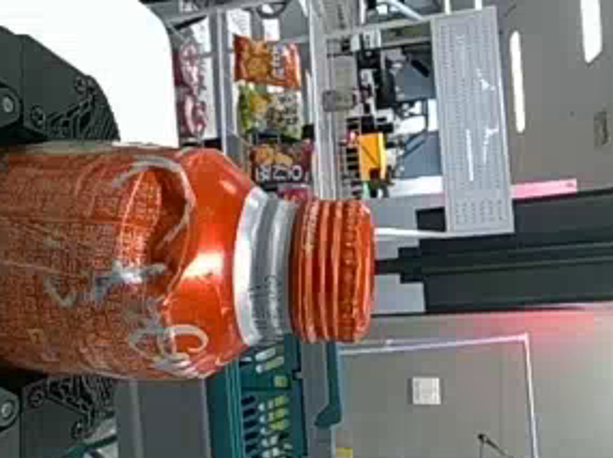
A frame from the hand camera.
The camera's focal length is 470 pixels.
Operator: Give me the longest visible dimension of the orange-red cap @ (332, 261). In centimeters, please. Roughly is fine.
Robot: roughly 4 cm
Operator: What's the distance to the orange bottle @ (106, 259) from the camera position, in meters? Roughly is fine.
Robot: roughly 0.12 m
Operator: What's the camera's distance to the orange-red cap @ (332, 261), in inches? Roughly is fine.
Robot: roughly 5 in
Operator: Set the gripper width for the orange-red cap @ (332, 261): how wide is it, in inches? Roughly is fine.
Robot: roughly 1 in
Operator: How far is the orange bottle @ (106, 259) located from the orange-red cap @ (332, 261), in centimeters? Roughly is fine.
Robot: roughly 6 cm
